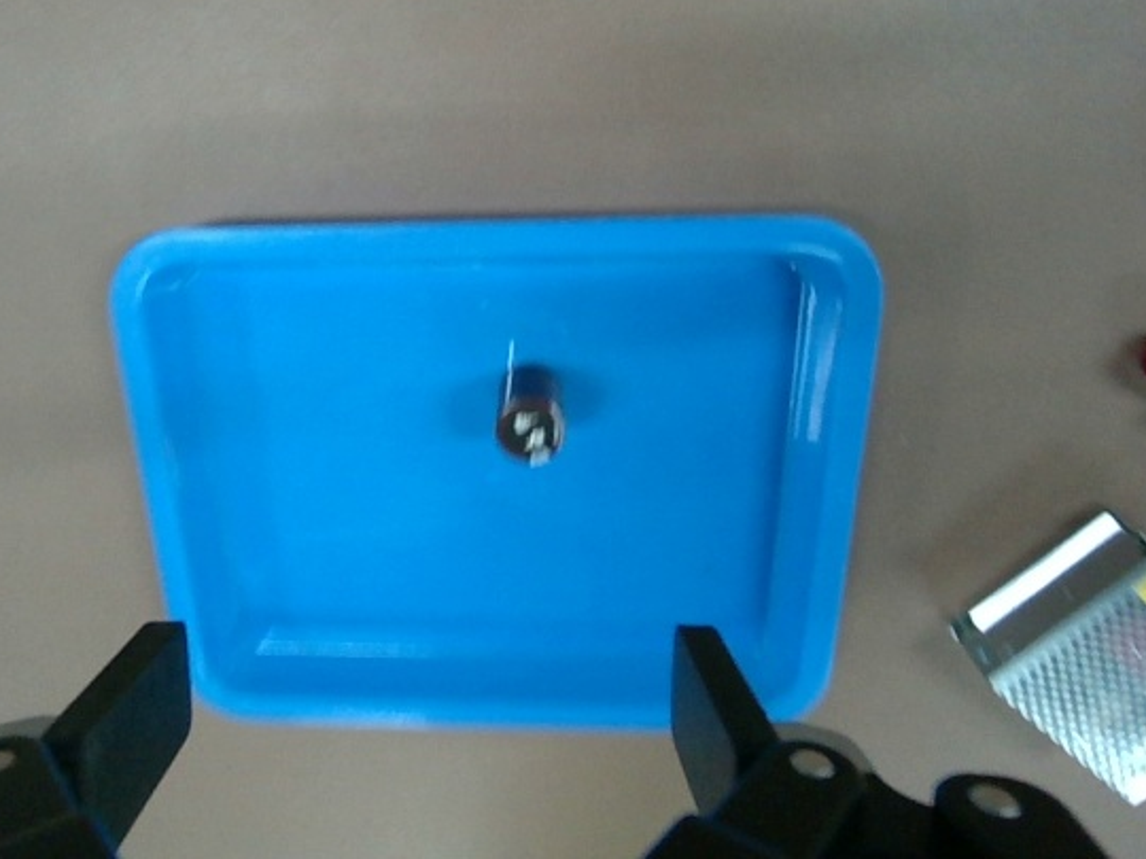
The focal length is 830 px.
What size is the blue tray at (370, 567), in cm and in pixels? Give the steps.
Physical size ≈ 33.4 cm
Edges: (145, 481), (858, 470)
Size in pixels = √((858 - 145)² + (481 - 470)²) = 713 px
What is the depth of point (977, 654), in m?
0.409
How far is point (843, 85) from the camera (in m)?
0.344
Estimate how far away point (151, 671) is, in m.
0.134
